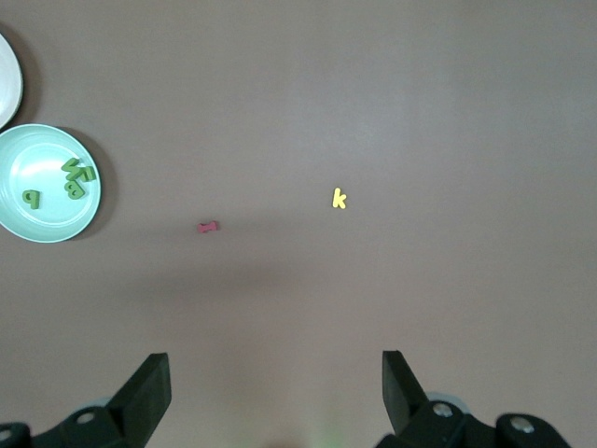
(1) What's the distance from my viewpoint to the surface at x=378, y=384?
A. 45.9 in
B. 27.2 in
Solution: B
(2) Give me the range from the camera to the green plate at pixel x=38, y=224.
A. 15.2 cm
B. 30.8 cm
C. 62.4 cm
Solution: C
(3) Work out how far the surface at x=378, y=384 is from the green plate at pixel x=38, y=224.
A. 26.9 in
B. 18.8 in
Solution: A
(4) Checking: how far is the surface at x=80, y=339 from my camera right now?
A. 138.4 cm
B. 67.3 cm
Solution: B
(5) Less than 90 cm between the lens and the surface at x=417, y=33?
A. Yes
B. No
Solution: A
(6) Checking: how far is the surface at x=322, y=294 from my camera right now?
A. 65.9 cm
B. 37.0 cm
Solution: A
